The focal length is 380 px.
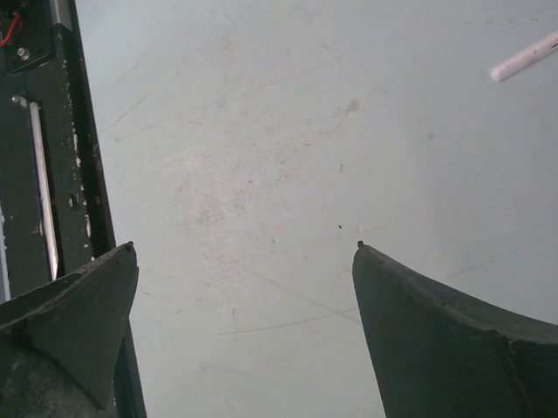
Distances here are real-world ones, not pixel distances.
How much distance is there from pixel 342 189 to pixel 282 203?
55 mm

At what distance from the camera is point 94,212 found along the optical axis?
0.40 m

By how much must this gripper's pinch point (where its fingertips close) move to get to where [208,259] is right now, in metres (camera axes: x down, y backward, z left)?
(0.031, -0.211, 0.054)

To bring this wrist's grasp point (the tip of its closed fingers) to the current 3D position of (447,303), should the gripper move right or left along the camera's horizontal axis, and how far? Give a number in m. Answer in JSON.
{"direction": "right", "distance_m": 0.053}

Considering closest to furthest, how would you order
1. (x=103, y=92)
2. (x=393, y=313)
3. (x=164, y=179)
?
(x=393, y=313) < (x=164, y=179) < (x=103, y=92)

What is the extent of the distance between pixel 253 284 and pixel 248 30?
25.0cm

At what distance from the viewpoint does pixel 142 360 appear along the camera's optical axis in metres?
0.37

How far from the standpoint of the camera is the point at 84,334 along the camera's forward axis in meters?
0.09

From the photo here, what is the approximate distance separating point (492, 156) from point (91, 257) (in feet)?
1.28

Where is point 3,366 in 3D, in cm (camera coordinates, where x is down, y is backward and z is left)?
(2.8, -6.2, 4.9)

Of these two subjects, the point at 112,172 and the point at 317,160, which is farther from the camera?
the point at 112,172

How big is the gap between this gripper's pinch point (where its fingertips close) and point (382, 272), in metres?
0.06

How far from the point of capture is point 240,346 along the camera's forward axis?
0.35 metres

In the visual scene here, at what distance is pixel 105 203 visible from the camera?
0.39 m

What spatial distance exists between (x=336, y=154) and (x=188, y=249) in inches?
6.59

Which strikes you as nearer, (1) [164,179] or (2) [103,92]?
(1) [164,179]

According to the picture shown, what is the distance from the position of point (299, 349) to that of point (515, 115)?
0.26 m

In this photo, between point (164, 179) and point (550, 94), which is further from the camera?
point (164, 179)

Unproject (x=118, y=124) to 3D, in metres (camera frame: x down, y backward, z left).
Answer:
(-0.092, -0.397, 0.176)

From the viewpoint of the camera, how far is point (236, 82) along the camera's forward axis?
370 mm

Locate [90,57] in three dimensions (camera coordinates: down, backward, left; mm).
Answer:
(-176, -415, 218)

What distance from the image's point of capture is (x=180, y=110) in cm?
38.1

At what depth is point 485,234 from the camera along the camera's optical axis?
0.31 metres

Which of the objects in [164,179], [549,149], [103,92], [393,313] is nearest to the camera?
[393,313]

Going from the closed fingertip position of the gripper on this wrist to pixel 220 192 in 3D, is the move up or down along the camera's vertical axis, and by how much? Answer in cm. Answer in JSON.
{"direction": "up", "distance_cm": 3.4}

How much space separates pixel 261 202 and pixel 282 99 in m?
0.10

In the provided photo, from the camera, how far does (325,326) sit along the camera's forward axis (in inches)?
13.02
